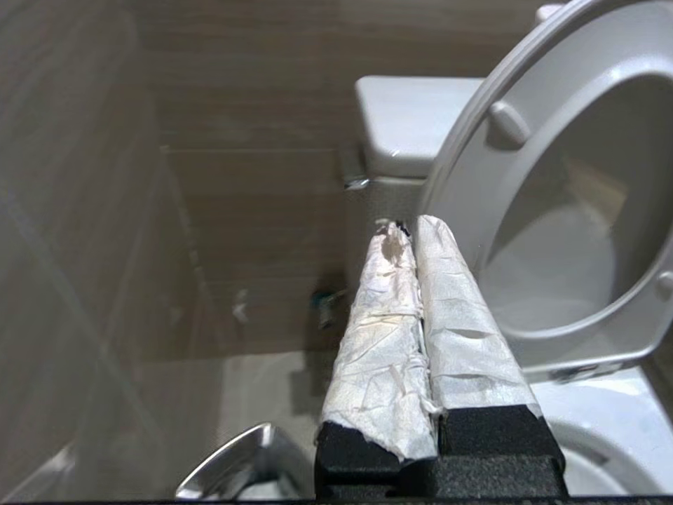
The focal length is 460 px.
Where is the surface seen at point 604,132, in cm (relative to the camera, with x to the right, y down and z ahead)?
(24.5, -11.0, 40.3)

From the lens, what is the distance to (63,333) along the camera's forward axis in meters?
0.403

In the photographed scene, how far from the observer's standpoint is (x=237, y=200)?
78.6 centimetres

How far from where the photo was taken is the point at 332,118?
0.700m

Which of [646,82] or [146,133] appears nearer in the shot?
[646,82]

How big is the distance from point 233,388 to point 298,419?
182 millimetres

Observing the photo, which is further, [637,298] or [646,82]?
[637,298]

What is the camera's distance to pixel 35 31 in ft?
1.247

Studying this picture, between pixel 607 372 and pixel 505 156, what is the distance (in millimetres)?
450

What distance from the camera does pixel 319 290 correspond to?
970mm

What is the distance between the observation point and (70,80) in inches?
17.02

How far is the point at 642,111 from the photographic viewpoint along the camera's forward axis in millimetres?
385

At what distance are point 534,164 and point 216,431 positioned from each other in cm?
84.9

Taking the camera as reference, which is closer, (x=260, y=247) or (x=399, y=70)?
(x=399, y=70)

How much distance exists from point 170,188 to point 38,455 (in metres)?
0.471

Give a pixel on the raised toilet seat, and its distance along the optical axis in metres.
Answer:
(592, 189), 0.453 metres

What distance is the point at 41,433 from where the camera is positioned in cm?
36.2

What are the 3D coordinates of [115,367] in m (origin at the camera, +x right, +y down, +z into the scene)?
(-0.238, 0.124, 0.509)
